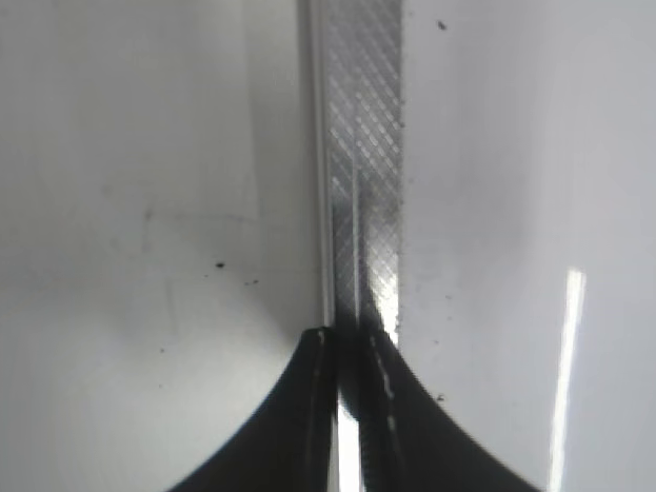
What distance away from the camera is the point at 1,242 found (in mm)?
112

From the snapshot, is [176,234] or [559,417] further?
[559,417]

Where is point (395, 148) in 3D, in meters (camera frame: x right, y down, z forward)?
(0.014, -0.021, 0.110)

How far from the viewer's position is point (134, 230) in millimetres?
114

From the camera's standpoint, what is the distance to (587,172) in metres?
0.127

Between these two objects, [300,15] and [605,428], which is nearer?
[300,15]

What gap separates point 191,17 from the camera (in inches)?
4.05

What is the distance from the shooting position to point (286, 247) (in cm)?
12.1

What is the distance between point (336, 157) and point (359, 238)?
0.019 metres

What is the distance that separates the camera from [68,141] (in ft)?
0.354

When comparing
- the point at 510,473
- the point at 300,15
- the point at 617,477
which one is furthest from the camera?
the point at 617,477

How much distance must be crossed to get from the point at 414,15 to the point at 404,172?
0.107 ft

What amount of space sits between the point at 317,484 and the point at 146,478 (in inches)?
3.50

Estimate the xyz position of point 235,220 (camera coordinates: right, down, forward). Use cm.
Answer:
(-2.1, -0.6, 11.7)

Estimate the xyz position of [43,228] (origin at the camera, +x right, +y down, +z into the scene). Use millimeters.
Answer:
(-61, -4, 112)

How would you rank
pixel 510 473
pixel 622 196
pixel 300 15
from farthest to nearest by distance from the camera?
1. pixel 622 196
2. pixel 300 15
3. pixel 510 473

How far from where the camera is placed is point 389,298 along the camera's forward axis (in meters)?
0.119

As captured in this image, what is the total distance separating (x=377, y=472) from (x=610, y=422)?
0.104m

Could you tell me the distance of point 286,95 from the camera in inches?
4.32

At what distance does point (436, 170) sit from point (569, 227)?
3.9 cm

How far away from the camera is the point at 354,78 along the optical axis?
104 mm

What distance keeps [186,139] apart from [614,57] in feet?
0.325
